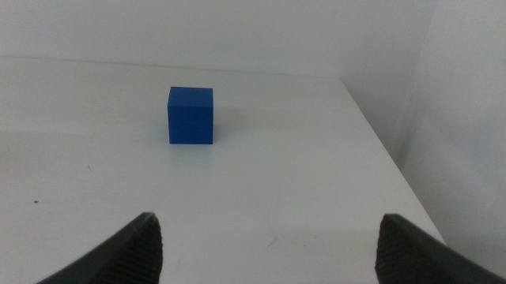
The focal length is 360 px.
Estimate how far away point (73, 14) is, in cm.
58.8
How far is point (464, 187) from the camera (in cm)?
51.4
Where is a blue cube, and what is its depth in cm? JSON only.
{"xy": [190, 105], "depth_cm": 40.8}
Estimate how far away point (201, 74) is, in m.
0.632
